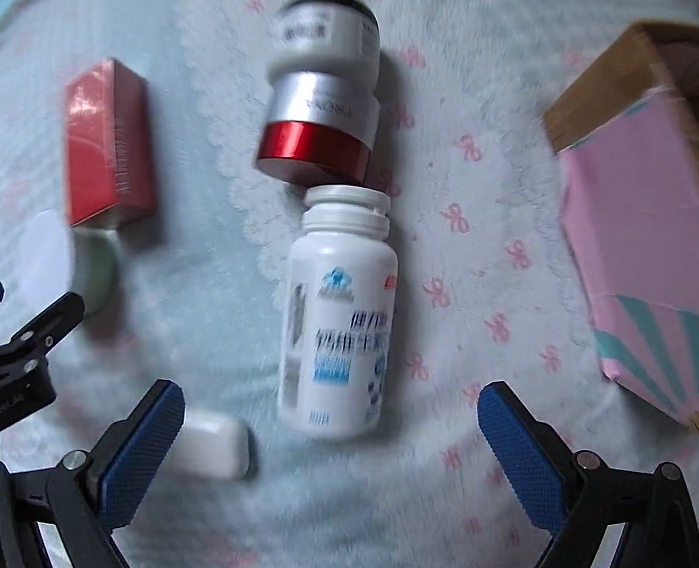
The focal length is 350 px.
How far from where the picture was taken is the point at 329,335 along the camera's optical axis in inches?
5.46

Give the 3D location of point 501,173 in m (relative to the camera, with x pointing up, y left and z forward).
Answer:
(0.058, -0.081, 0.167)

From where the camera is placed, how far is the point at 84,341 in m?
0.194

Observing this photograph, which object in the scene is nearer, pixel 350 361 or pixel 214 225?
pixel 350 361

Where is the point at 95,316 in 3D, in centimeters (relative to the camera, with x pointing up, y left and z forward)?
(-2.2, 17.3, 19.2)

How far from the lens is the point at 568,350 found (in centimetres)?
17.0

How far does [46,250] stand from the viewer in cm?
15.3

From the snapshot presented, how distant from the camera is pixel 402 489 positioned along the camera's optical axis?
7.17 inches

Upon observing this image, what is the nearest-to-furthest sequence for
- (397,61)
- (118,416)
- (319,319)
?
1. (319,319)
2. (397,61)
3. (118,416)

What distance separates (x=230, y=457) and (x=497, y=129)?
0.777ft

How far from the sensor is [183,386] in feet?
0.623

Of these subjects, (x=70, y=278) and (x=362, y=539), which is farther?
(x=362, y=539)

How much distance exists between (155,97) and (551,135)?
0.241 m

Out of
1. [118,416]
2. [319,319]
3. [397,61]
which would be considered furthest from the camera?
[118,416]

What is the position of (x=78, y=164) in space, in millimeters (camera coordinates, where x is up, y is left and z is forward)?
(70, 155, 148)

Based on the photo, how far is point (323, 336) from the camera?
5.46 inches

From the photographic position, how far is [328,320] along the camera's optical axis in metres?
0.139

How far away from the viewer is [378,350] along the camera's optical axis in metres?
0.146

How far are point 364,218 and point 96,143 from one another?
156 millimetres

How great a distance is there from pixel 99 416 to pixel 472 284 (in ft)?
0.874

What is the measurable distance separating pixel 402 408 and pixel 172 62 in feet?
0.849

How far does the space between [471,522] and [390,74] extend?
10.85 inches
